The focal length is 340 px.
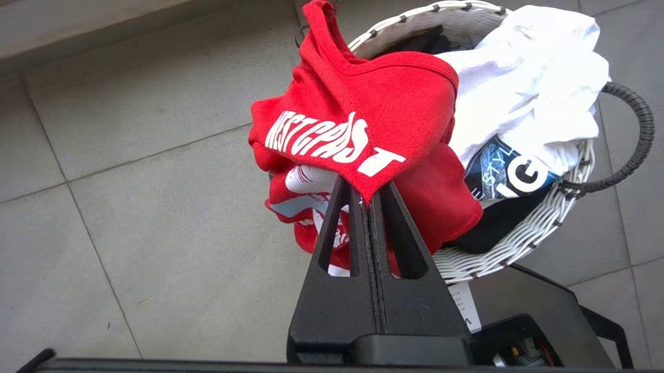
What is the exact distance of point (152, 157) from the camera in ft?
2.414

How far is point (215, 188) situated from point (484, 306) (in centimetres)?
58.7

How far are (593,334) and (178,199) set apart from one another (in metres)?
0.864

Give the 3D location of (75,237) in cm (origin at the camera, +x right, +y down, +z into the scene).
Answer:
(-57.3, 10.4, 75.0)

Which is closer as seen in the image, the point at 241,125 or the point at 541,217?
the point at 541,217

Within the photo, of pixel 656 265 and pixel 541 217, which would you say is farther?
pixel 656 265

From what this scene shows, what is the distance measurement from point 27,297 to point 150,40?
648 mm

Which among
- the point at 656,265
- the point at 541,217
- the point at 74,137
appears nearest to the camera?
the point at 541,217

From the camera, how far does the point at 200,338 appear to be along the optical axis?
797 mm

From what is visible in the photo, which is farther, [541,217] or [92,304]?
[92,304]

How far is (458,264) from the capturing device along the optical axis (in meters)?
0.467

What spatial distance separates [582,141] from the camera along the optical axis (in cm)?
41.6

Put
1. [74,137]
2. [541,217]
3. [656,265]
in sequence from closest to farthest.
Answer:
[541,217] → [74,137] → [656,265]

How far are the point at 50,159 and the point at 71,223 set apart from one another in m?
0.145

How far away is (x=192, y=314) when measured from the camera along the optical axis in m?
0.788

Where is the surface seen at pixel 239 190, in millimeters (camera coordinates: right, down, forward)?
(-206, -2, 762)

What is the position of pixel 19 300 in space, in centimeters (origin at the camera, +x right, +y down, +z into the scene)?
(-71.3, 25.1, 76.6)

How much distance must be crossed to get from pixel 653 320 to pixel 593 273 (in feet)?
0.840

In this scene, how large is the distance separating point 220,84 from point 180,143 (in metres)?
0.158

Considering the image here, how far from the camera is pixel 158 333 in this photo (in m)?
0.790

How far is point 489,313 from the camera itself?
545 mm

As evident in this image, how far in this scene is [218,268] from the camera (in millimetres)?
777

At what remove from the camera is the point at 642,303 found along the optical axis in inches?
35.07
